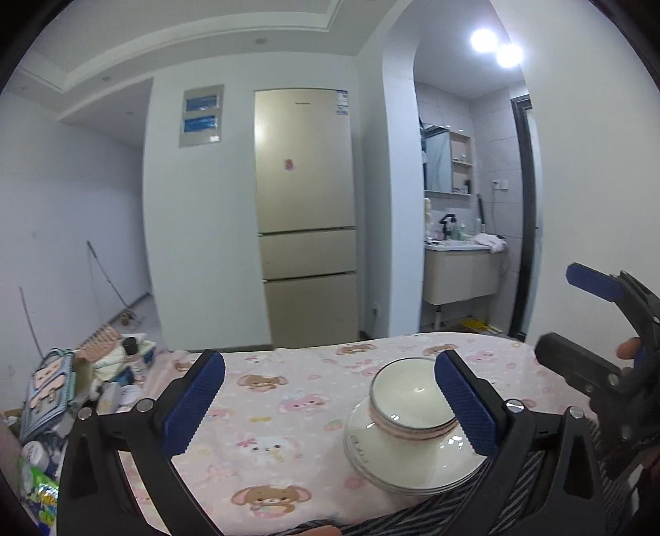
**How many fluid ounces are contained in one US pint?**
16 fluid ounces

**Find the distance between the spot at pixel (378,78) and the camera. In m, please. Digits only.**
1.29

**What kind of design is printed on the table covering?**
Cartoon animal faces

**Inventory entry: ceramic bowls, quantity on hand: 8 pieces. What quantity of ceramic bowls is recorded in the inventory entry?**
8 pieces

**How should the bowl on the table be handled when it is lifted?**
It should be gripped gently by its rim and kept level while being raised.

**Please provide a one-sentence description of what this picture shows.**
A gripper camera looks across a table with a cartoon-patterned cover and some dishware, toward a tall refrigerator and an open washroom area in a home.

